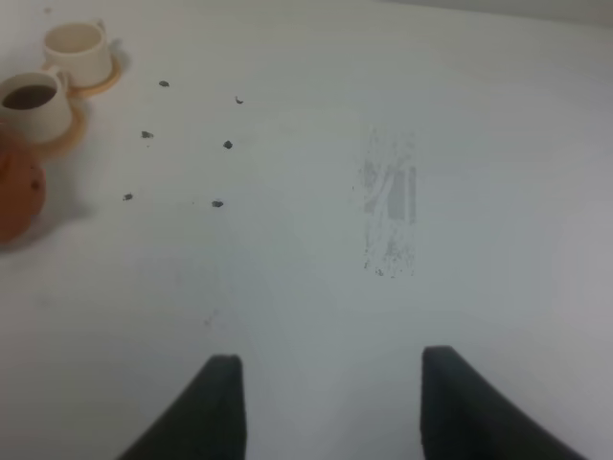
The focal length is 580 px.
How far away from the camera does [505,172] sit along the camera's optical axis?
492mm

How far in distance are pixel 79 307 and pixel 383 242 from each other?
0.219m

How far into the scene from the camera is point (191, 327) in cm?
38.7

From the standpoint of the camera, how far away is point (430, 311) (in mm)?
403

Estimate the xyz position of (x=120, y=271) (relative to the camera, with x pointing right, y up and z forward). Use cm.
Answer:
(-13.2, -2.9, 41.2)

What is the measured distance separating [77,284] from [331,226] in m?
0.186

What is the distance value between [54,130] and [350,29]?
12.48 inches

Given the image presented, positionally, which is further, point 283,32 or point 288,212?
point 283,32

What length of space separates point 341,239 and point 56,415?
222 mm

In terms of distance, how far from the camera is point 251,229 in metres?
0.441

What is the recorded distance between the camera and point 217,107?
1.729 ft

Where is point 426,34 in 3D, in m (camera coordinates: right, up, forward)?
(0.125, 0.208, 0.621)

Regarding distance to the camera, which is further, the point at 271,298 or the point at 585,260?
the point at 585,260

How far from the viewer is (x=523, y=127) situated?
53.0 centimetres

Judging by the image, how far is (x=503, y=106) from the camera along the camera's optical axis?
0.549 meters

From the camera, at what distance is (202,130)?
50.7cm

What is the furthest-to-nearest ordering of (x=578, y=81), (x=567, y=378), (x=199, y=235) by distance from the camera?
(x=578, y=81)
(x=199, y=235)
(x=567, y=378)

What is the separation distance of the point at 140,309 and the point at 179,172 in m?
0.128

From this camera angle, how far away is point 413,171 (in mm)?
488

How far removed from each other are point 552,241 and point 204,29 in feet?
1.293

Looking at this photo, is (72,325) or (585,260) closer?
(72,325)

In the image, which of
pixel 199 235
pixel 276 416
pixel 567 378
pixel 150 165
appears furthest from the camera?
pixel 150 165

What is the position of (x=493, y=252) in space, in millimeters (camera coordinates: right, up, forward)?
(138, -16, 438)
